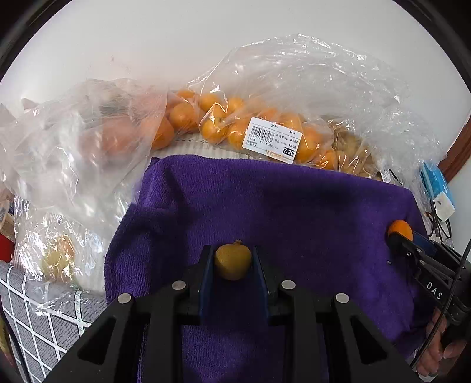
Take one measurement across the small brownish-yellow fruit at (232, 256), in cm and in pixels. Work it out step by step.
Real span ≈ 2.5 cm
Edges: (228, 243), (240, 279)
Apparent span = √((240 − 228)² + (279 − 243)²) = 38 px
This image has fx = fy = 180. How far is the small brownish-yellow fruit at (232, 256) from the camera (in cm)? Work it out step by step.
Depth = focal length × real span / apparent span = 180 × 2.5 / 38 = 11.8 cm
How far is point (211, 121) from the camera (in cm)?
18.3
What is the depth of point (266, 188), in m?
0.150
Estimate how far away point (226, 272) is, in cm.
11.0
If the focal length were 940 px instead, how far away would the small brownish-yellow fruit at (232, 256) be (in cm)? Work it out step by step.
Depth = focal length × real span / apparent span = 940 × 2.5 / 38 = 61.8 cm
